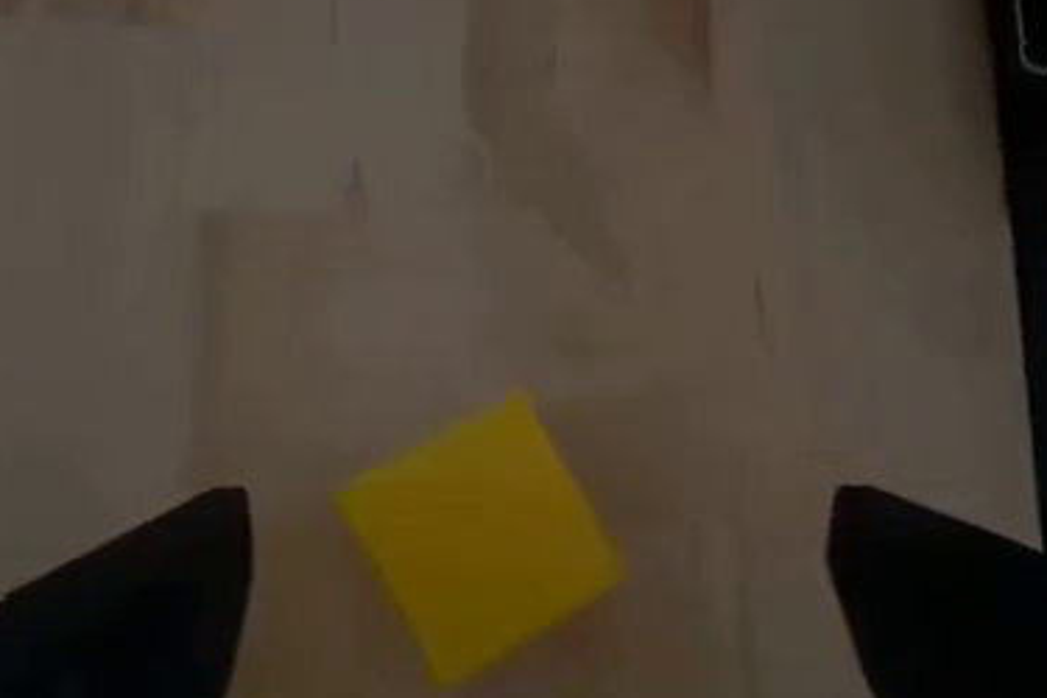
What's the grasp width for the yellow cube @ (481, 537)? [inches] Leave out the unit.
1.3

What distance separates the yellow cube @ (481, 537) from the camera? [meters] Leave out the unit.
0.129

